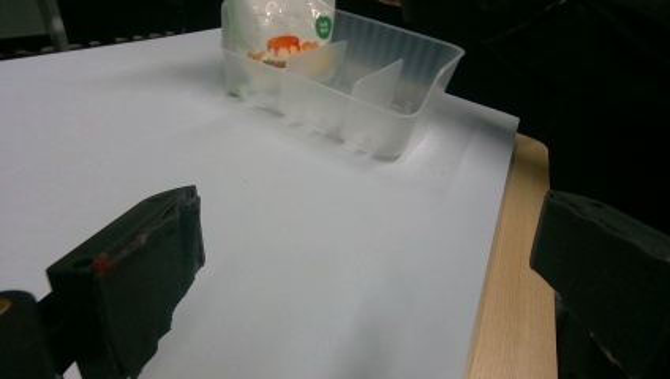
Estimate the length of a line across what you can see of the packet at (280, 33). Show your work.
Physical size: about 11.6 cm
Edges: (231, 33), (331, 33)
Size in pixels = 331 - 231 = 100 px
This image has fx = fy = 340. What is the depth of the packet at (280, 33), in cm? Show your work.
Depth = focal length * physical size / size in pixels = 340 * 11.6 / 100 = 39.4 cm
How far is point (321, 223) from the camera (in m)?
0.248
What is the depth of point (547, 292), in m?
0.255
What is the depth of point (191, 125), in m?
0.321
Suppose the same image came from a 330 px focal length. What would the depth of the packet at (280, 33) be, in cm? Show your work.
Depth = focal length * physical size / size in pixels = 330 * 11.6 / 100 = 38.3 cm
